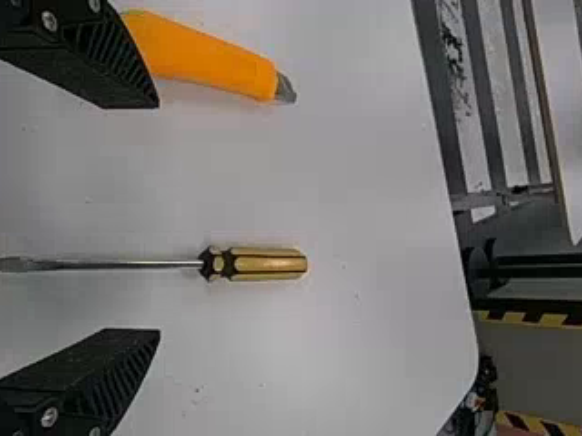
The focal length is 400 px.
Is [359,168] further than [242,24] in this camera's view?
Yes

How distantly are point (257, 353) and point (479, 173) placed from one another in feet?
8.53

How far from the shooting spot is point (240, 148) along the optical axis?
0.919 ft

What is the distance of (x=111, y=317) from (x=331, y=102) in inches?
9.83

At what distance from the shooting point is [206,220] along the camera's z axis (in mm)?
254

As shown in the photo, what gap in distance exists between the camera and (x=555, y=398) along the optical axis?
2.02 meters

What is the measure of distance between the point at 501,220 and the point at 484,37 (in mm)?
1364

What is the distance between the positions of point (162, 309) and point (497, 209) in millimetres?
2869

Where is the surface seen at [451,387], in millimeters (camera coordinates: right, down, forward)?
(186, 197, 449)

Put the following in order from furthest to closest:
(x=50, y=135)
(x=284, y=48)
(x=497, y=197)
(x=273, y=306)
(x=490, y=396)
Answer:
(x=490, y=396) → (x=497, y=197) → (x=284, y=48) → (x=273, y=306) → (x=50, y=135)

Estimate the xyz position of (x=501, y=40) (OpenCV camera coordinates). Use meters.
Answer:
(1.692, -1.430, 3.104)

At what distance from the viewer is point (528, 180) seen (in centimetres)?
320.9

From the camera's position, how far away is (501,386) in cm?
222.2

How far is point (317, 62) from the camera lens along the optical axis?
0.35 meters

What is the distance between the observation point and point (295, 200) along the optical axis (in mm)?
312

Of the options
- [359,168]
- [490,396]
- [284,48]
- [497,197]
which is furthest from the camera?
[490,396]

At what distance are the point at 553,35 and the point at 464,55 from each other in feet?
5.56

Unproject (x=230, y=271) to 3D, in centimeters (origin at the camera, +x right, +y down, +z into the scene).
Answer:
(-3.7, 3.3, 24.1)

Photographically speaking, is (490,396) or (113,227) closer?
(113,227)

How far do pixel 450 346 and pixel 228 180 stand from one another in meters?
0.34

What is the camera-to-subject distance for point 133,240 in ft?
0.72

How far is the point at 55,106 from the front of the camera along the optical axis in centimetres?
20.1

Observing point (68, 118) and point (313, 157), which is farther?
point (313, 157)
